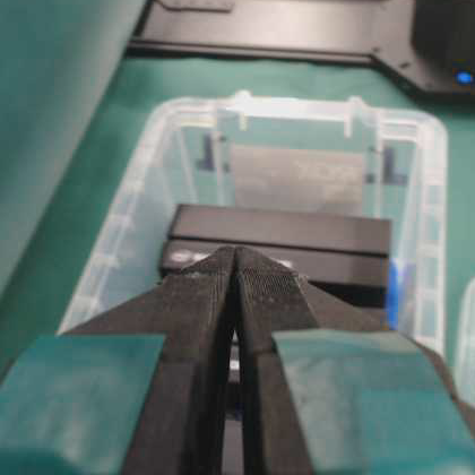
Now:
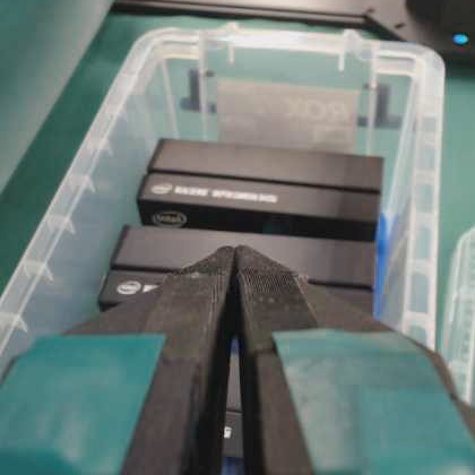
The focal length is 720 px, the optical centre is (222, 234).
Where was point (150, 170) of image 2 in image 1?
[170, 236]
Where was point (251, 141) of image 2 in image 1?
[265, 200]
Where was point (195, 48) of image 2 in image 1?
[208, 116]
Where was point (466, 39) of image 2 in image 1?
[469, 77]
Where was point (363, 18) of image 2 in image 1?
[369, 58]
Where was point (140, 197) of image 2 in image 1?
[162, 265]
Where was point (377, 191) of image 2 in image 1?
[385, 255]
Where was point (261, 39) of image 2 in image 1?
[272, 107]
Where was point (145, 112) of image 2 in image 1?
[163, 180]
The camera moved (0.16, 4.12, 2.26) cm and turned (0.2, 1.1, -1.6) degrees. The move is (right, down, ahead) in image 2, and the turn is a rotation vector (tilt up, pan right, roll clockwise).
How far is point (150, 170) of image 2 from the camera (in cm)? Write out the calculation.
Match in image 1: (170, 236)
Lens distortion: small
Corrected for the turn = (170, 236) rotated by (-0.2, -1.1, 1.6) degrees = (156, 237)
Parallax in y = 237 - 170 = 67 px
Pixels from centre = 237 - 234 = 3 px
Depth = (focal length * move down - pixels from centre * move ahead) / parallax = (720 * 4.12 - 3 * 2.26) / 67 = (2966.4 - 6.78) / 67 = 2959.62 / 67 = 44.2 cm
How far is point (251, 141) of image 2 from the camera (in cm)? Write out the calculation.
Match in image 1: (265, 200)
Lens distortion: small
Corrected for the turn = (265, 200) rotated by (-0.2, -1.1, 1.6) degrees = (252, 204)
Parallax in y = 204 - 141 = 63 px
Pixels from centre = 204 - 234 = -30 px
Depth = (focal length * move down - pixels from centre * move ahead) / parallax = (720 * 4.12 - (-30) * 2.26) / 63 = (2966.4 - (-67.8)) / 63 = 3034.2 / 63 = 48.2 cm
